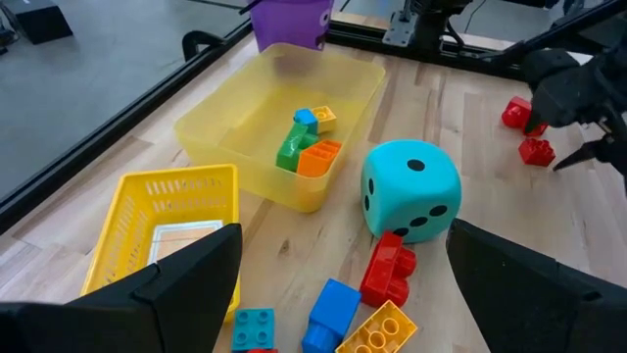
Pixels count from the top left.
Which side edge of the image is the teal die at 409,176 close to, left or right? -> Right
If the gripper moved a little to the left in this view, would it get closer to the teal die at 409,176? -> No
